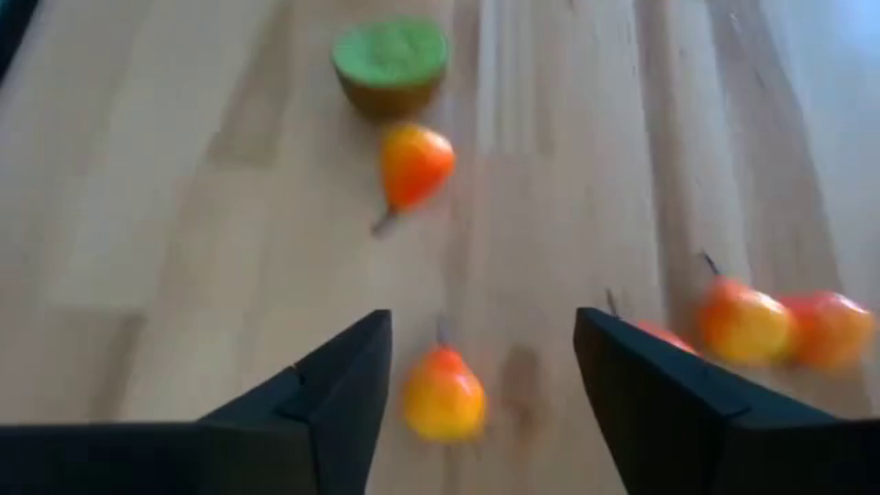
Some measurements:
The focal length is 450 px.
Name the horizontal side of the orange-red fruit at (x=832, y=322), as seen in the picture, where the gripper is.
left
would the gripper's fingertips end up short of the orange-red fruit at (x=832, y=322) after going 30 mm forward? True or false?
True.
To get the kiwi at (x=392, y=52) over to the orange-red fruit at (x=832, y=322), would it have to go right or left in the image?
right
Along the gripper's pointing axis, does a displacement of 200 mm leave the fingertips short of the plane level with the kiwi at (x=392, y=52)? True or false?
False.
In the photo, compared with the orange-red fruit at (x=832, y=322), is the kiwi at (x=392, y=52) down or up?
up
